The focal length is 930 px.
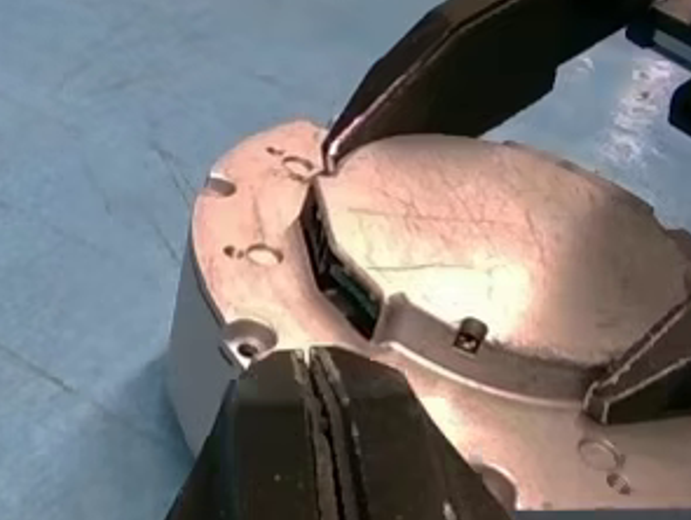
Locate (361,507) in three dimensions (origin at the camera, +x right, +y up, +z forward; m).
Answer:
(0.001, -0.019, 0.071)

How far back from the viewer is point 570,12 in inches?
6.67

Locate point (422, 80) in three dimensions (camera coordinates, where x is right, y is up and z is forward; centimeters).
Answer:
(1.2, 2.9, 15.5)

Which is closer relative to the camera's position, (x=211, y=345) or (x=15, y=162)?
(x=211, y=345)

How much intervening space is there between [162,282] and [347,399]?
0.104 metres

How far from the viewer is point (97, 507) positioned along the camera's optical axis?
132mm

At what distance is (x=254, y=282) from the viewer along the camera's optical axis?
0.127m

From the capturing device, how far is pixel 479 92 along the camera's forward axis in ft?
0.544

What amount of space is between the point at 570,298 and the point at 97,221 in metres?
0.103

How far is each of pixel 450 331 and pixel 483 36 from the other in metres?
0.060

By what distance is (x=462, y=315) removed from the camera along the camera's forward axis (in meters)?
0.123

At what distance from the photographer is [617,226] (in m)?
0.150

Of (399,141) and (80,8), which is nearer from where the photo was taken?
(399,141)

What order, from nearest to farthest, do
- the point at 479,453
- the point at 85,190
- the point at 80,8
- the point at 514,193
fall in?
the point at 479,453 → the point at 514,193 → the point at 85,190 → the point at 80,8

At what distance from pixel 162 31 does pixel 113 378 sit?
164mm

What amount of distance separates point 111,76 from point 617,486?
186mm

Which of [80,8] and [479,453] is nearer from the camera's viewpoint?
[479,453]

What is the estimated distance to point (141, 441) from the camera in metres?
0.145

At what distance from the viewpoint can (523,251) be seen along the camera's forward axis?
139 mm

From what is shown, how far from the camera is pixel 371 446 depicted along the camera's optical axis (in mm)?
76

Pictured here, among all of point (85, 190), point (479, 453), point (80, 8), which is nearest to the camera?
point (479, 453)

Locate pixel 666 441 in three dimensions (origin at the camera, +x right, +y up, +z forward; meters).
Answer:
(0.040, -0.023, 0.122)
